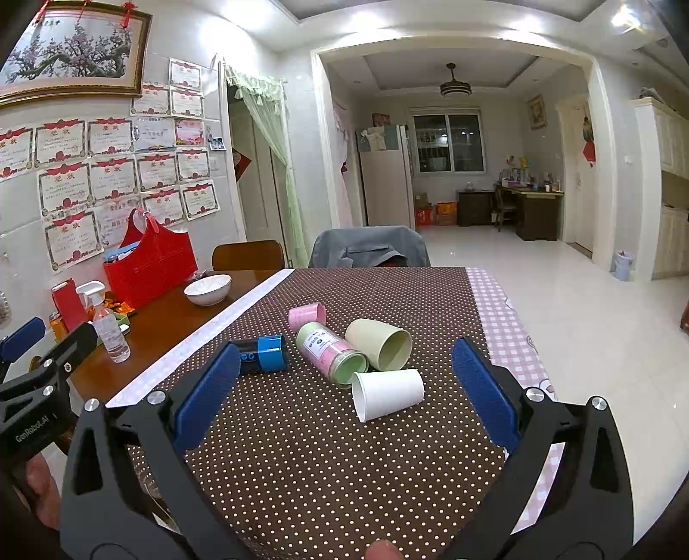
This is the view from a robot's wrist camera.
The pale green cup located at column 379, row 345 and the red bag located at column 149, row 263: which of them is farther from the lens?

the red bag

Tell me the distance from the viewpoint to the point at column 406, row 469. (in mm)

~241mm

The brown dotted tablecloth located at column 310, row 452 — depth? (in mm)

~283mm

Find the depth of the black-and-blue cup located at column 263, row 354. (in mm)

~421mm

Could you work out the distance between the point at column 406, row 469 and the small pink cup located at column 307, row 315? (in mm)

~365mm

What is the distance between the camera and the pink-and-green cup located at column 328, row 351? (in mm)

~398mm

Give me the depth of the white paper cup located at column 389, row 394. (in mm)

~310mm

